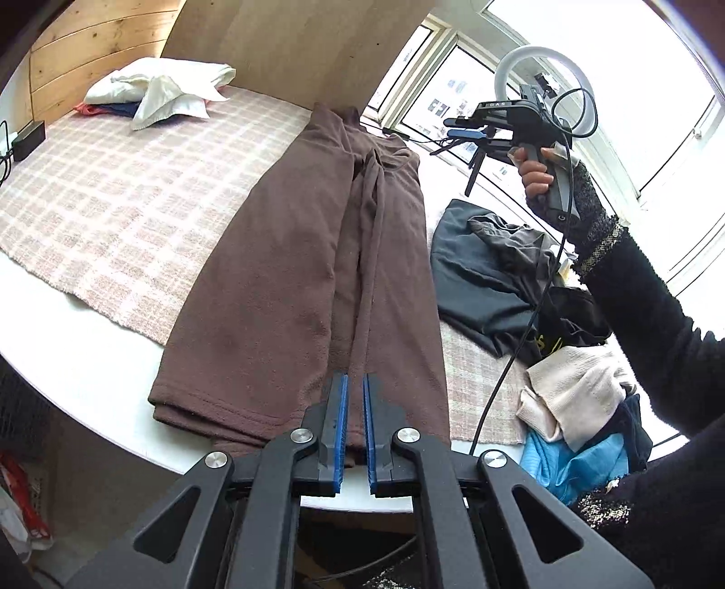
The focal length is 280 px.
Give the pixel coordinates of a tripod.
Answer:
[539,59]

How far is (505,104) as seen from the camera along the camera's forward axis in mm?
231

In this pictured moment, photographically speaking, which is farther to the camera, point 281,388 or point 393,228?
point 393,228

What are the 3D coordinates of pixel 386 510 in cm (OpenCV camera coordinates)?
(2.1, 15.0, 16.4)

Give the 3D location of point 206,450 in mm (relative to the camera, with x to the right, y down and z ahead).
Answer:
(-91, 87, 134)

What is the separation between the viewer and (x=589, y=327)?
12.48 inches

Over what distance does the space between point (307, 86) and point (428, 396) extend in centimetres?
61.3

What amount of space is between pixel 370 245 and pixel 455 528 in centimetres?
25.8

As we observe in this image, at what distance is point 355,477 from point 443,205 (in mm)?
463

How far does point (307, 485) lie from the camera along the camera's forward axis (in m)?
0.062

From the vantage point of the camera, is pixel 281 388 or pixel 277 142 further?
pixel 277 142

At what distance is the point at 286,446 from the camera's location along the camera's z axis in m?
0.069

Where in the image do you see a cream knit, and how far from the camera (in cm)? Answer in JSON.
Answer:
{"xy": [576, 390], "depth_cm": 26.3}

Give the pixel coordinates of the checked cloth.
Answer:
(113,204)

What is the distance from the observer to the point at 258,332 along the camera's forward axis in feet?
0.574

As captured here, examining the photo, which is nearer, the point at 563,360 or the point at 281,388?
the point at 281,388

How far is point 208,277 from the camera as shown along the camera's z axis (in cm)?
17.7

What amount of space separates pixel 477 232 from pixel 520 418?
28.8 centimetres

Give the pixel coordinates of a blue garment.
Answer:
(576, 462)

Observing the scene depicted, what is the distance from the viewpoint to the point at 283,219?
22.6 cm

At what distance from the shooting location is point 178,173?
22.9 centimetres
